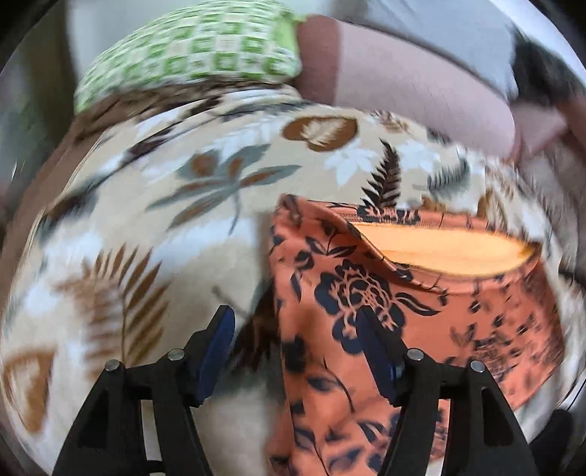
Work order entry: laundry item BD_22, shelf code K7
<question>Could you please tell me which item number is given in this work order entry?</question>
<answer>BD_22</answer>
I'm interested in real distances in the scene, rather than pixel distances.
<question>how far the spot at (463,356) from the spot at (375,415)</question>
<answer>about 4.0 inches</answer>
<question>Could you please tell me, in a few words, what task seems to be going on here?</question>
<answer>Picking up or folding cloth</answer>
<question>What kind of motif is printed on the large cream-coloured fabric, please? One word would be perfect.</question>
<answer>Leaves</answer>
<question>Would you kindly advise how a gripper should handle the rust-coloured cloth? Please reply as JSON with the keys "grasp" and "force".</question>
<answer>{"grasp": "pinch a raised fold or edge of the fabric", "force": "gentle"}</answer>
<question>Can you tell how far the spot at (285,133) is from the camera?</question>
<answer>about 13.0 inches</answer>
